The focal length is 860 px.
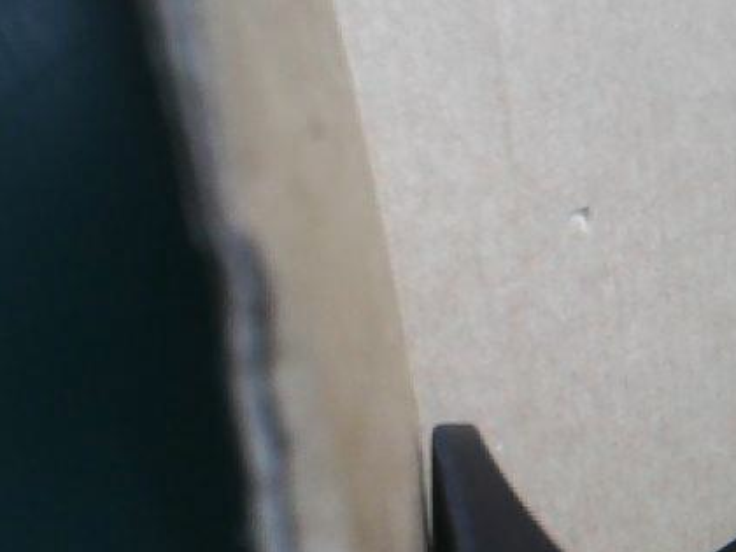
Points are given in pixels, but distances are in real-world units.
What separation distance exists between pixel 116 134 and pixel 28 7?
23 millimetres

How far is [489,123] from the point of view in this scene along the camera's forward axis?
176mm

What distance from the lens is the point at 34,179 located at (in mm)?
147

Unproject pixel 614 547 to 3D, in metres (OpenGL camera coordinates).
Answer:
(0.058, -0.064, -0.205)

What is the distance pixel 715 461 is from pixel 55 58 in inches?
6.70

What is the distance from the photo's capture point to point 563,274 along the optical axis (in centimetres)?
18.8

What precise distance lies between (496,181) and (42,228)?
87 millimetres

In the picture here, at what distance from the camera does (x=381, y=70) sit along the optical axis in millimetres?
168

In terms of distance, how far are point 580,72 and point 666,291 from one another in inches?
2.15

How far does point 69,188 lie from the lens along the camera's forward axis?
149 mm

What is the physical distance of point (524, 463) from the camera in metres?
0.193

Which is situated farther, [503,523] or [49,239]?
[49,239]

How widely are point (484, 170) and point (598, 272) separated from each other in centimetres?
3.7

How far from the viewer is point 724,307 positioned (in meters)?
0.202

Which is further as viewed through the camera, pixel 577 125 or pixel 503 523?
pixel 577 125

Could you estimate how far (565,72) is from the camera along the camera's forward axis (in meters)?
0.180

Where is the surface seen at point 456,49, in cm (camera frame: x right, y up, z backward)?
(1.8, 4.5, -17.2)

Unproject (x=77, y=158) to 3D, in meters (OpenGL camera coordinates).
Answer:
(-0.048, 0.020, -0.149)

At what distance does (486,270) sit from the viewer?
182 mm

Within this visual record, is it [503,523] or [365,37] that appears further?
[365,37]

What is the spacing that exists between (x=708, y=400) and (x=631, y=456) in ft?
0.077
